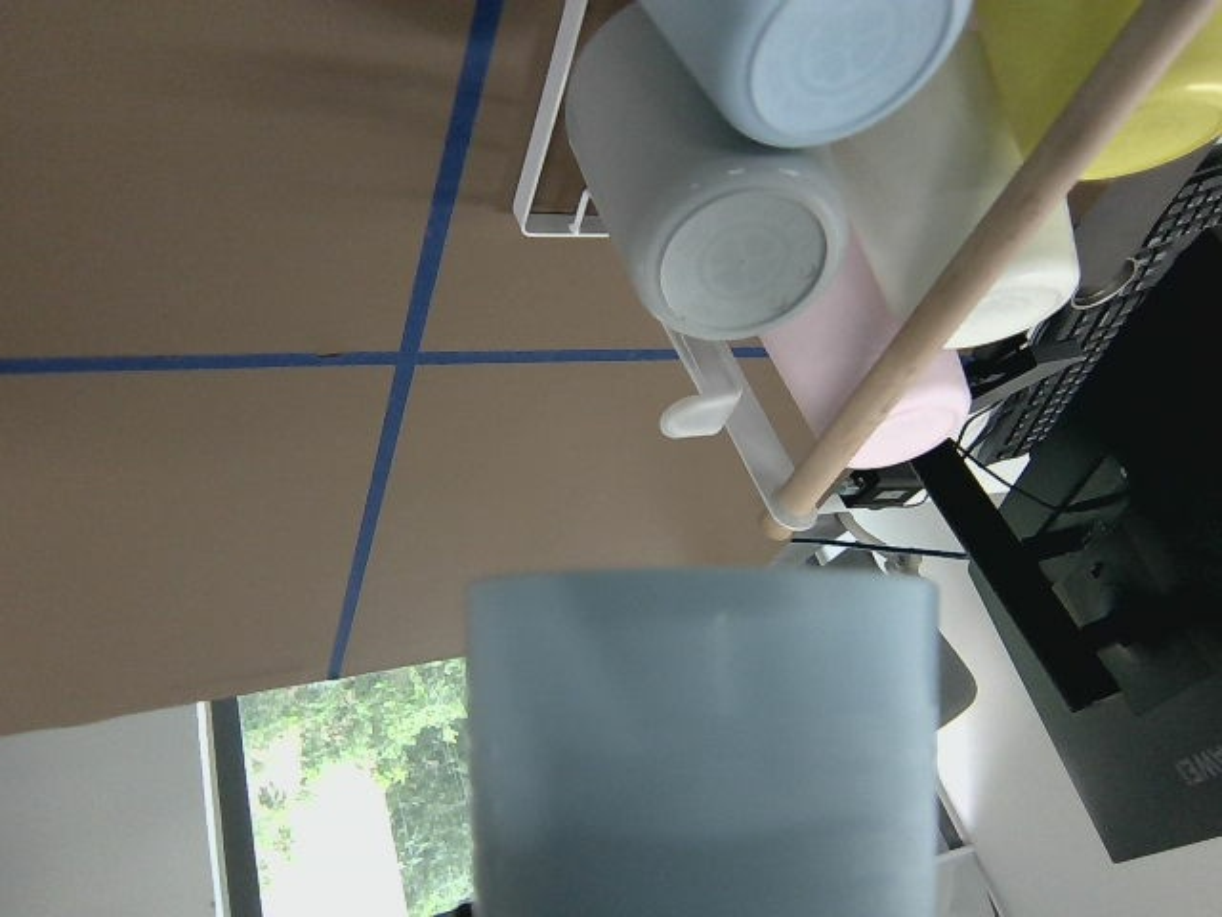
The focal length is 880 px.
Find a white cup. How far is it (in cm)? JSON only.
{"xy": [701, 744], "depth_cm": 10.3}
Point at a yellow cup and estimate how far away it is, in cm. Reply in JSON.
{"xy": [1041, 42], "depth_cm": 23.8}
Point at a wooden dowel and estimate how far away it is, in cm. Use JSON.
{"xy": [1159, 27], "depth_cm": 18.7}
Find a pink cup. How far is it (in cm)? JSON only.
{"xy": [829, 344], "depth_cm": 32.0}
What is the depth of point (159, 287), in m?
0.366
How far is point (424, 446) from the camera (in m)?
0.517
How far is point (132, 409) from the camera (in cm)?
41.7
